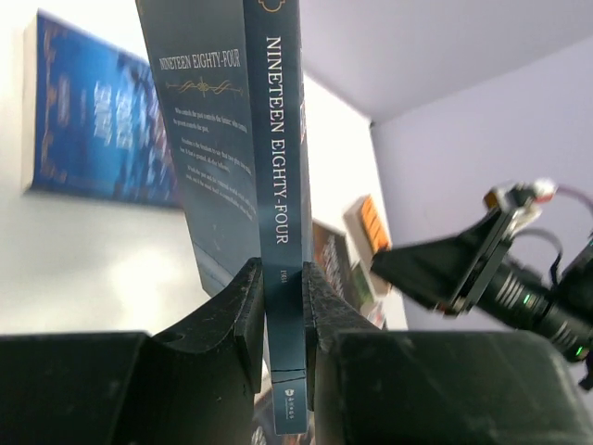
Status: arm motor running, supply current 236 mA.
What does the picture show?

A black gripper holds a dark blue copy of Nineteen Eighty-Four above a white surface, with other books and a blurry black device with cables in the background.

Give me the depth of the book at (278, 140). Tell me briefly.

I'd say 4.3 inches.

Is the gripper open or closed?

The gripper is closed around an object.

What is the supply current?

The supply current is 236 mA.

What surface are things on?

A plain white surface.

